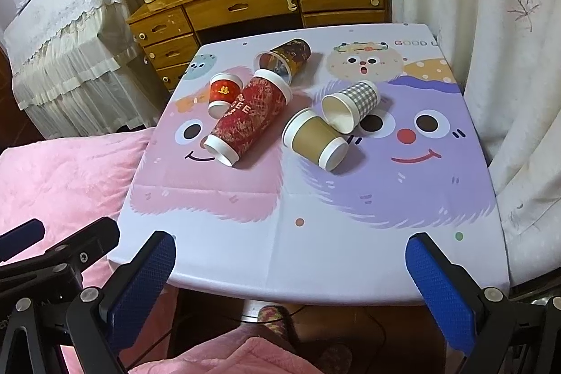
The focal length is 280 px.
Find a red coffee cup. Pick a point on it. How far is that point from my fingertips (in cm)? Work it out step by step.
Where the fingertips would meet: at (293, 235), depth ≈ 12.9 cm
Red coffee cup: at (265, 96), depth ≈ 48.0 cm
Forward = object depth − fingertip depth = 48.0 − 12.9 = 35.1 cm
Right of the fingertips ≈ -4.7 cm
Down from the fingertips ≈ -14.7 cm
Total distance = √(forward² + right² + down²) = √(35.1² + (-4.7)² + (-14.7)²) = 38.3 cm
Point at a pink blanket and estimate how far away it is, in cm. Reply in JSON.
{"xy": [66, 183], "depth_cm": 78.6}
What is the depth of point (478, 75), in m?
0.391
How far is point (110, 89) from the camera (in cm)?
137.3
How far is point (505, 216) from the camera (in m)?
0.311
